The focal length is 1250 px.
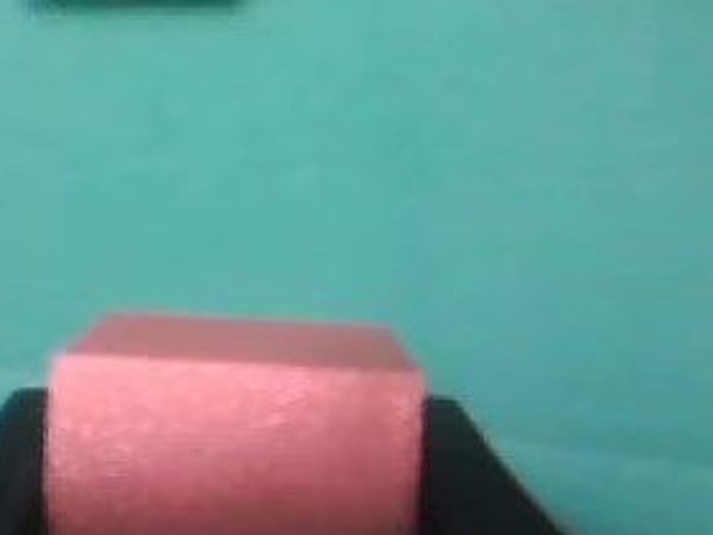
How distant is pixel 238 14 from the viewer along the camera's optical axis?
16.1 centimetres

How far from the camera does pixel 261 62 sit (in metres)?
0.162

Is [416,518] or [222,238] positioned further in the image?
[222,238]

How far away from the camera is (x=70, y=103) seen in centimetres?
16.8

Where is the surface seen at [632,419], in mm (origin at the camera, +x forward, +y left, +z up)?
(165, -34, -19)

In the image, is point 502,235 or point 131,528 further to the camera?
point 502,235

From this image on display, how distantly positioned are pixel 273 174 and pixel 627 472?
0.192 ft

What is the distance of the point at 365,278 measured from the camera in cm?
16.7

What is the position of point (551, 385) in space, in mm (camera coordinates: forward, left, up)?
(166, -25, -15)

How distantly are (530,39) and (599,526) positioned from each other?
6.3 centimetres

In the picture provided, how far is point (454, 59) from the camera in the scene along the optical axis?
158mm

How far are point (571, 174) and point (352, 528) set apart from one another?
7.0cm

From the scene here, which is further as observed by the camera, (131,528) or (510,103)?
(510,103)

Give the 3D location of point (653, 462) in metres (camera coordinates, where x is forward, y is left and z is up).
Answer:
(0.166, -0.037, -0.024)

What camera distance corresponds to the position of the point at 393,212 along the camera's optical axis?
164 mm

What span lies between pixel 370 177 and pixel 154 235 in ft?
0.103

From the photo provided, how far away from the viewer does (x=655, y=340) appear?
0.533 feet

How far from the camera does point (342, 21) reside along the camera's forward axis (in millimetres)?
159

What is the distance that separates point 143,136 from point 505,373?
0.057m

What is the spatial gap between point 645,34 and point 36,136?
8.2 centimetres

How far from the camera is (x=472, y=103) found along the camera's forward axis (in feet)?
0.521
